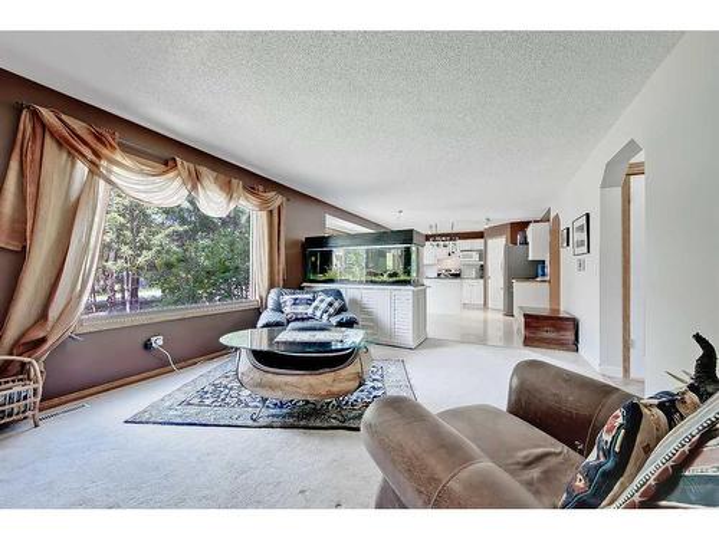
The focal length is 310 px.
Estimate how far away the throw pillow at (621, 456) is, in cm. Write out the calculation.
Opposite edges: (682, 388), (574, 508)
True size ≈ 35.0 cm
Apparent size = √((682 - 574)² + (508 - 388)²) = 161 px
Depth = focal length · true size / apparent size = 310 · 35.0 / 161 = 67.4 cm
